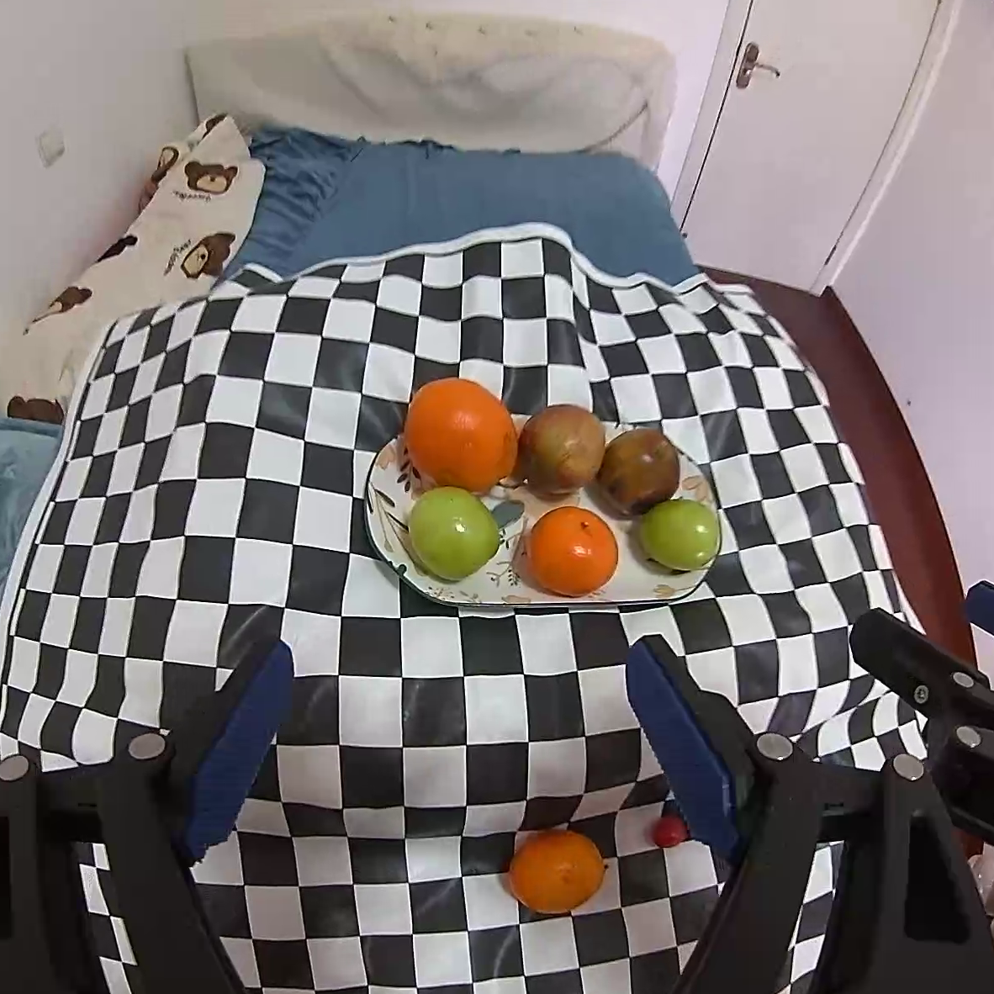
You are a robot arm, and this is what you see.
For horizontal centring in the photo, must the bear-print pillow at 159,248 travel left or right?
(A) left
(B) right
Answer:
B
Image-space vertical direction of the bear-print pillow at 159,248 relative to the oval patterned plate at 386,509: up or down?
(A) up
(B) down
Answer:
A
Using the wrist camera's axes, express the position of the oval patterned plate at 386,509 relative to the small orange at 573,551 as left/right, up/down and forward/back distances.
(A) 124 millimetres left / 26 millimetres up / 40 millimetres forward
(B) 124 millimetres right / 26 millimetres down / 40 millimetres forward
(C) 124 millimetres right / 26 millimetres up / 40 millimetres forward
(D) 124 millimetres left / 26 millimetres down / 40 millimetres forward
Answer:
A
Quick one: is the bear-print pillow at 159,248 closer to the lens than the small orange at 573,551, or farther?
(A) farther
(B) closer
Answer:
A
